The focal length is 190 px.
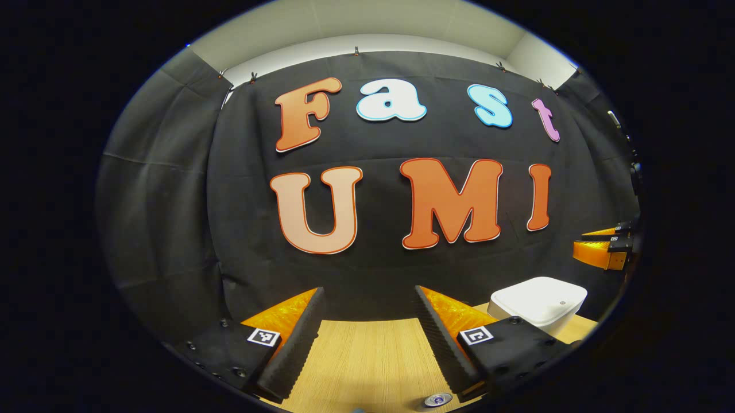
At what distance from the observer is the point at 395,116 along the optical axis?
0.523 meters

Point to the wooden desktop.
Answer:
[367, 355]

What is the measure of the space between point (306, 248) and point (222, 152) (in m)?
0.547

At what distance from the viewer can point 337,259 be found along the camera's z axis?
0.550 metres

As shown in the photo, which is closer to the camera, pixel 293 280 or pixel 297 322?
pixel 297 322

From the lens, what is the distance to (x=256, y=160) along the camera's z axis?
570 mm

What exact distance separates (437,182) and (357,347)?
0.648 meters

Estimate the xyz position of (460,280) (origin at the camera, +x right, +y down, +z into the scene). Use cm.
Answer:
(32.4, 27.6, 53.9)

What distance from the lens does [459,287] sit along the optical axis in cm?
54.2

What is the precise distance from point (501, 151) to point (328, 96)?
0.657 meters

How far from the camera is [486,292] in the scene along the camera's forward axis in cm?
53.9

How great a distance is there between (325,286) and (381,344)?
0.975ft

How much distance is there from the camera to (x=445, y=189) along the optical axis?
0.516 metres

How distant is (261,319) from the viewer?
77mm

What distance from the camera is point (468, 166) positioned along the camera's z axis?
51.6 cm

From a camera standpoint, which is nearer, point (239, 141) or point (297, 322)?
point (297, 322)

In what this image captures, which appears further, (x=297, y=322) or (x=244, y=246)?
(x=244, y=246)

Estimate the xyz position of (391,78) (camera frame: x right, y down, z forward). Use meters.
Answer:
(0.094, -0.578, 0.522)
